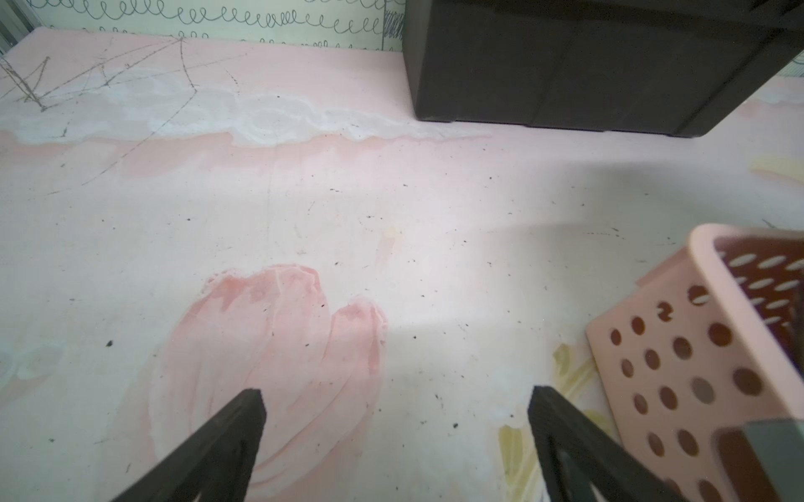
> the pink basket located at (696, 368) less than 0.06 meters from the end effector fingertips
no
